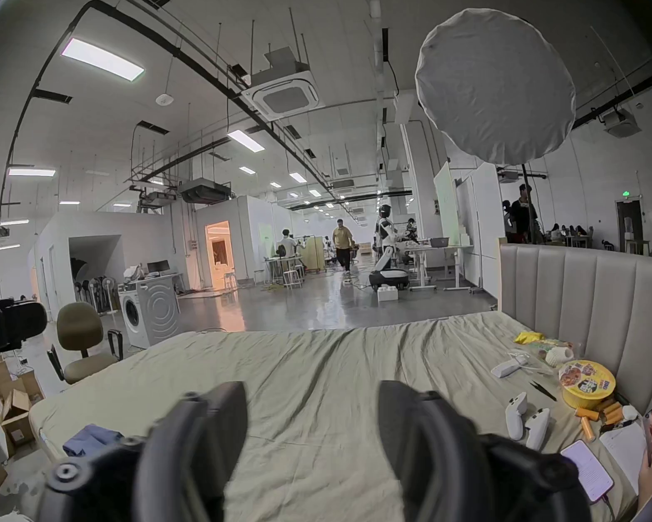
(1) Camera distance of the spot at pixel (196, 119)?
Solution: roughly 513.4 centimeters
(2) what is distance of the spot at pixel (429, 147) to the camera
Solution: roughly 541.0 centimeters
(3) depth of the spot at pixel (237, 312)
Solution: roughly 401.7 centimeters
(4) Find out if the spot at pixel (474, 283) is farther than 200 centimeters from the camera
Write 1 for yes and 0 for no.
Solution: 1
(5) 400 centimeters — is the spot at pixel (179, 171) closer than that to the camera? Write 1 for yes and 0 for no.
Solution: 0
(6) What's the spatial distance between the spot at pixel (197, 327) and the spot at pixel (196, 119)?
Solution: roughly 551.9 centimeters
